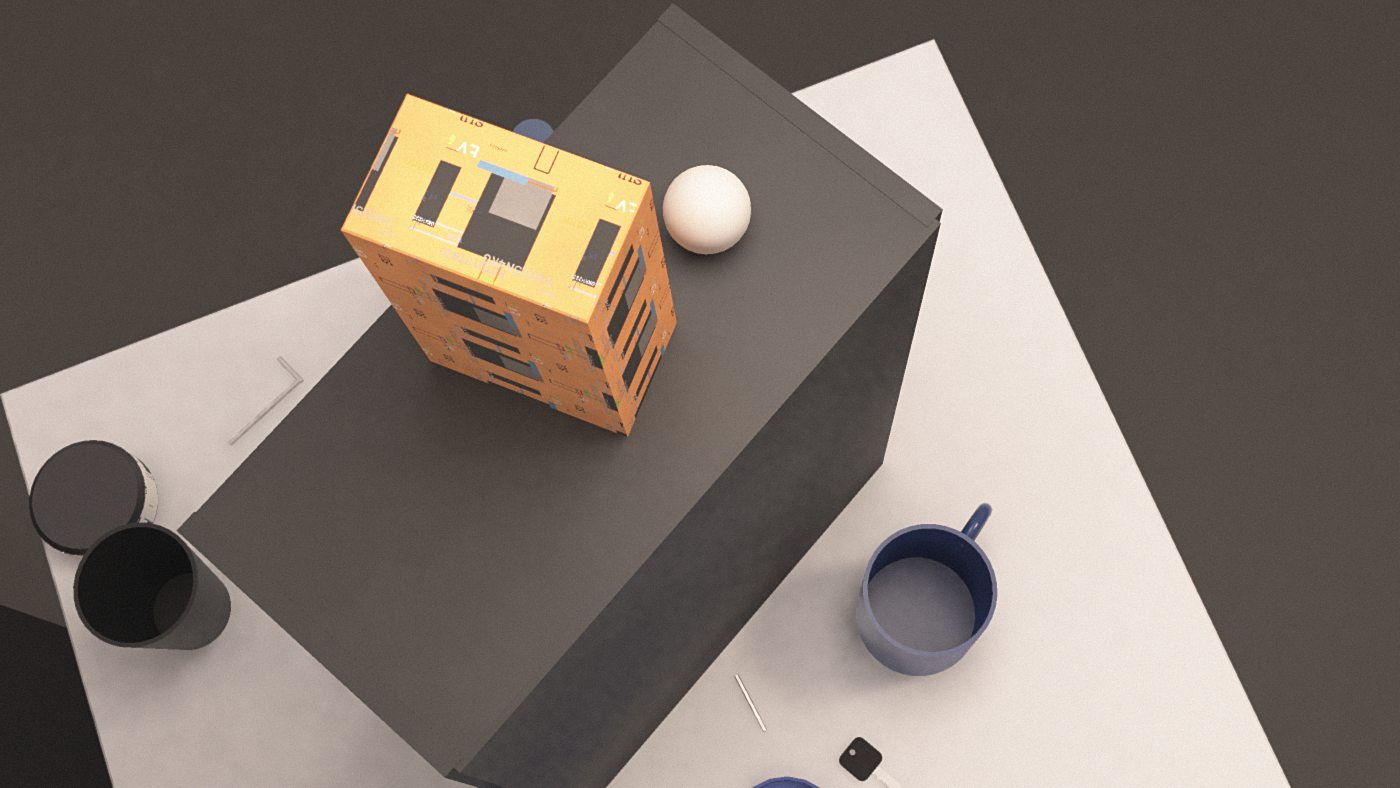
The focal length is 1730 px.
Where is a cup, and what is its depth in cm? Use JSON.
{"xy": [149, 591], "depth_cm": 124.3}
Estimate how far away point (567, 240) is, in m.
0.62
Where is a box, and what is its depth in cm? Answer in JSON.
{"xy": [517, 262], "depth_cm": 62.2}
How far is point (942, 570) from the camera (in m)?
1.23
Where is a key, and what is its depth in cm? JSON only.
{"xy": [865, 762], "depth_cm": 120.2}
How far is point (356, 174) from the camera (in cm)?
223.3
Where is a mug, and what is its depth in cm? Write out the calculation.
Pixel: (927, 596)
Endpoints: (921, 524), (931, 674)
Size in the image = sqrt((931 - 921)^2 + (674 - 524)^2) = 150 px
Real size ≈ 10.1 cm
Distance from the camera = focal length * real size / size in the image = 1730 * 10.1 / 150 = 116.5 cm
